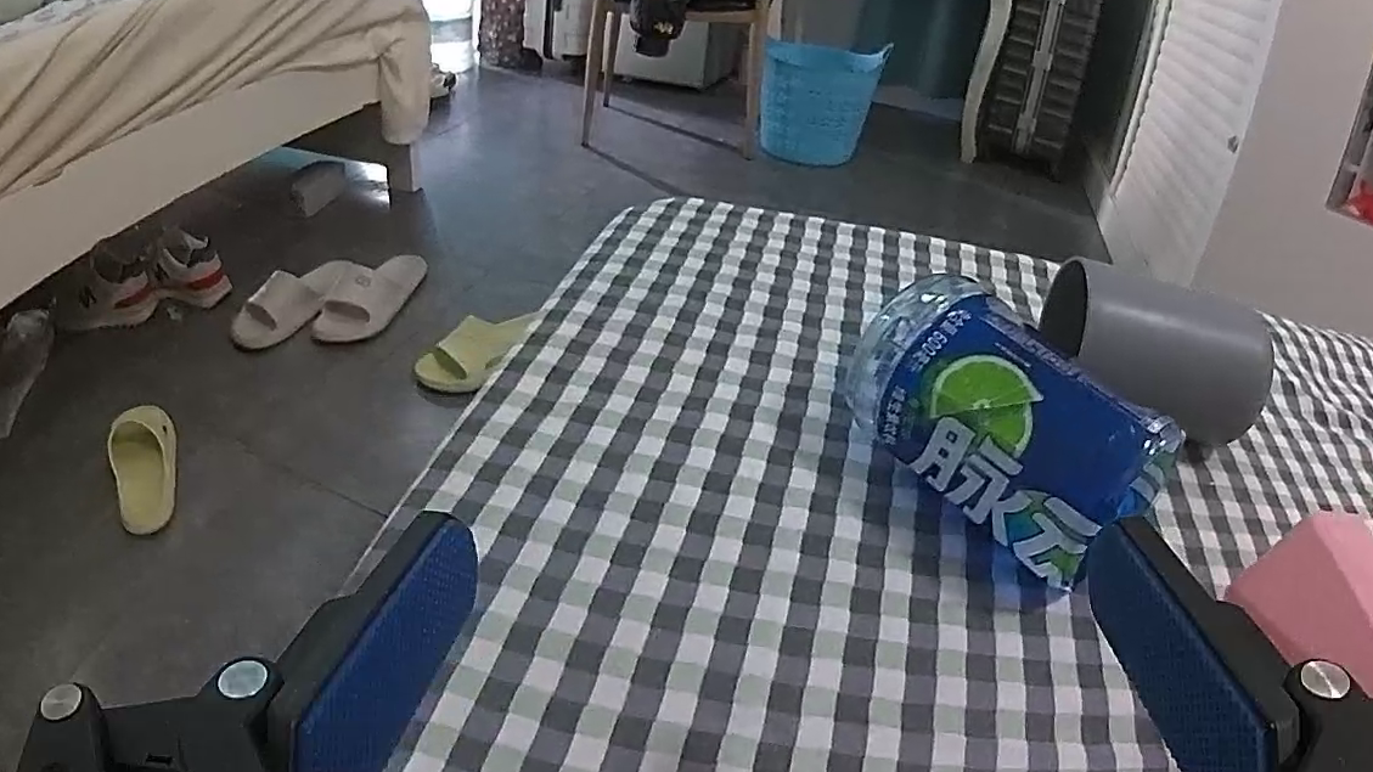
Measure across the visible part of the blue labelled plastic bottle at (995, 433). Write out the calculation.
True size ≈ 6.1 cm
Edge pixels: (948, 501), (1055, 351)
Size in the image = √((1055 − 948)² + (501 − 351)²) = 184 px
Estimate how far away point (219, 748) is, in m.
0.05
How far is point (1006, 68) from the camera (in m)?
2.19
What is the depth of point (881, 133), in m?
2.41
